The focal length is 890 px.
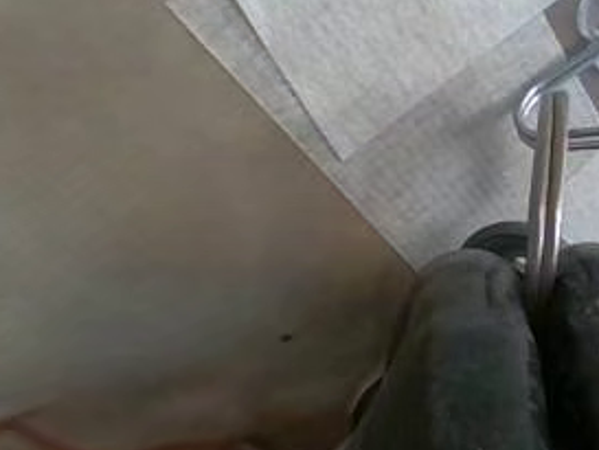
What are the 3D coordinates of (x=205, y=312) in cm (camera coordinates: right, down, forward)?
(-1.1, 1.1, 10.9)

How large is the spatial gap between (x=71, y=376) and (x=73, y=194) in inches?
0.94

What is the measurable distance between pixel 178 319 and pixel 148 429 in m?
0.02

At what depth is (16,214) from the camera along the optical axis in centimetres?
9.6

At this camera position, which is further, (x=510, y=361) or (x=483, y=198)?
(x=483, y=198)

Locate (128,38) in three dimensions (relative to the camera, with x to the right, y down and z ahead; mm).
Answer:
(-16, -18, 91)

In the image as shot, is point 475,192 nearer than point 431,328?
No

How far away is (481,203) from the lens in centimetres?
11.2

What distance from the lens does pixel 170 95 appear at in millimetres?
95

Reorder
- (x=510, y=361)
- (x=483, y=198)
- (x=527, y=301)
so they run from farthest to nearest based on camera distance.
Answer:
(x=483, y=198), (x=527, y=301), (x=510, y=361)

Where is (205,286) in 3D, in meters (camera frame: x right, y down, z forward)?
(-0.011, 0.007, 0.107)

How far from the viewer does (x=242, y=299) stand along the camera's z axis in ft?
0.36

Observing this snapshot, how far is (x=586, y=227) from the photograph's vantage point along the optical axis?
0.12 metres

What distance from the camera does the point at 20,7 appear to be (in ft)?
0.28

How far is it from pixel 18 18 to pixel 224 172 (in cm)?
2.6

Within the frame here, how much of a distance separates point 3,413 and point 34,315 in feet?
0.05

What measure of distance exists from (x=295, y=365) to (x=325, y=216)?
22 mm

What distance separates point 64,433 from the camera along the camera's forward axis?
0.368 feet

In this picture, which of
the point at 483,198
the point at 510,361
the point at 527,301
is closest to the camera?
the point at 510,361

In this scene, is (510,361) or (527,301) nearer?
(510,361)

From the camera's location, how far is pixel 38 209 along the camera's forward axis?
0.10m

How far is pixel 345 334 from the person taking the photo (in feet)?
0.38

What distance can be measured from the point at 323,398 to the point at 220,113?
44 millimetres
